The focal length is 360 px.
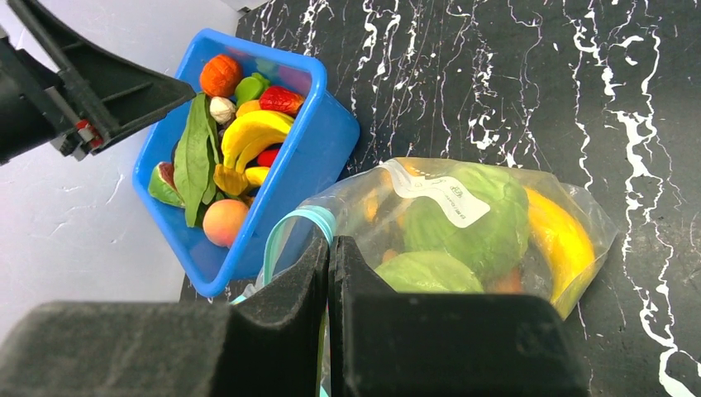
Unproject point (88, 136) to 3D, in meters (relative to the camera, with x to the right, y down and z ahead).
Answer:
(-0.187, -0.046, 0.253)

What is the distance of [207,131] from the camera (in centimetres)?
59.2

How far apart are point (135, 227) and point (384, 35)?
561mm

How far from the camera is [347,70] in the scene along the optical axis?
0.549m

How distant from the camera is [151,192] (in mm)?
597

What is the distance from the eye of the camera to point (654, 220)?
28.4 cm

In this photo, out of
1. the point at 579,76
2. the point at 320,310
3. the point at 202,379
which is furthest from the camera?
the point at 579,76

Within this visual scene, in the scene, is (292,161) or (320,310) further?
(292,161)

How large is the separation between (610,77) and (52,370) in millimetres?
418

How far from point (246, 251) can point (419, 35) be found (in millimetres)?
358

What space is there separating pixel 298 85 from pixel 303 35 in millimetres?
193

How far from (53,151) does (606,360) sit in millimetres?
775

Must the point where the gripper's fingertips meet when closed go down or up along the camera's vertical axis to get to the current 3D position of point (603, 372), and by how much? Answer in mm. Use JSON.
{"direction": "down", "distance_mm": 118}

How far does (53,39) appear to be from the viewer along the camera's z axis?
23.2 centimetres

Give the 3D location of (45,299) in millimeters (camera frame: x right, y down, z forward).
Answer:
(-489, 156, 566)

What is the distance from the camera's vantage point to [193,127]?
0.597 meters

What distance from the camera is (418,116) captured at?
448 millimetres

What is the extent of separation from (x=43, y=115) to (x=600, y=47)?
467 mm

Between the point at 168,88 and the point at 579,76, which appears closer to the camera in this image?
the point at 168,88

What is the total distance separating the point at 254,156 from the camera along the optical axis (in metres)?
0.581

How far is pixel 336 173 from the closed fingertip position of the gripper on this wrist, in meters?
0.346

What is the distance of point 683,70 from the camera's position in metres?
0.295

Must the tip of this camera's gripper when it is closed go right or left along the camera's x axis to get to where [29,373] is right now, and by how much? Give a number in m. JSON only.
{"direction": "left", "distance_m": 0.019}

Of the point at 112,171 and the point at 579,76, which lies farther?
the point at 112,171

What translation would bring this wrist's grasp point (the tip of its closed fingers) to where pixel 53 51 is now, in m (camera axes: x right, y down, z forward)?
(-0.182, -0.113, 0.078)

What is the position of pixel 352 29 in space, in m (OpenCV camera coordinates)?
(0.003, -0.273, 0.565)

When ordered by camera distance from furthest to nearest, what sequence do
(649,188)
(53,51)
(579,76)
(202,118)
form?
(202,118)
(579,76)
(649,188)
(53,51)
